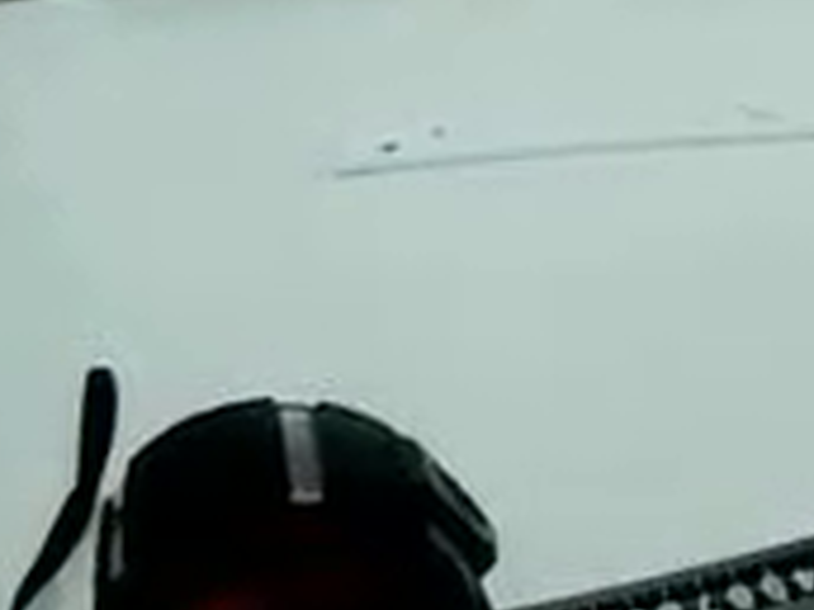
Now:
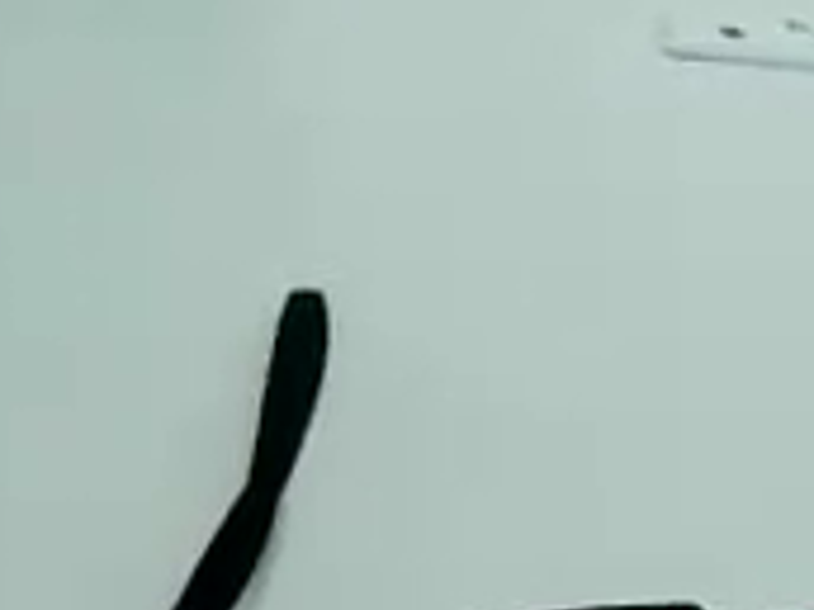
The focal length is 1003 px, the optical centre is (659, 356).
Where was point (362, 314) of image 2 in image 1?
[137, 377]
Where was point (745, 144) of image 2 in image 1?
[399, 228]
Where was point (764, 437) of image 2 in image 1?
[407, 411]
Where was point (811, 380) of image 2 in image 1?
[441, 373]
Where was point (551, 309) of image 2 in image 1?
[261, 359]
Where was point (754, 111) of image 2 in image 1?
[408, 203]
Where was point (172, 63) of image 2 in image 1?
out of view
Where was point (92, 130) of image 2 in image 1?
out of view
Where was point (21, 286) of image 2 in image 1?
out of view
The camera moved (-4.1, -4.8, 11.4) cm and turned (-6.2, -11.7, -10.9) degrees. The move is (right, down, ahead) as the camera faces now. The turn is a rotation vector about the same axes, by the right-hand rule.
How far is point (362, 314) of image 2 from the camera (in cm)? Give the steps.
Match in image 1: (137, 377)
Lens distortion: too large to triangulate
Depth ≈ 26.2 cm
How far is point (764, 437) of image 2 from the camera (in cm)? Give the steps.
Match in image 1: (407, 411)
Lens distortion: small
With the camera's turn undone = (407, 411) rotated by (6.2, 11.7, 10.9) degrees = (620, 274)
Shift in y = 274 - 437 = -163 px
Pixels from centre = 274 - 356 = -82 px
Depth = (focal length × move down - pixels from centre × move ahead) / shift = (1003 × (-4.8) - (-82) × 11.4) / (-163) = (-4814.4 - (-934.8)) / (-163) = -3879.6 / (-163) = 23.8 cm
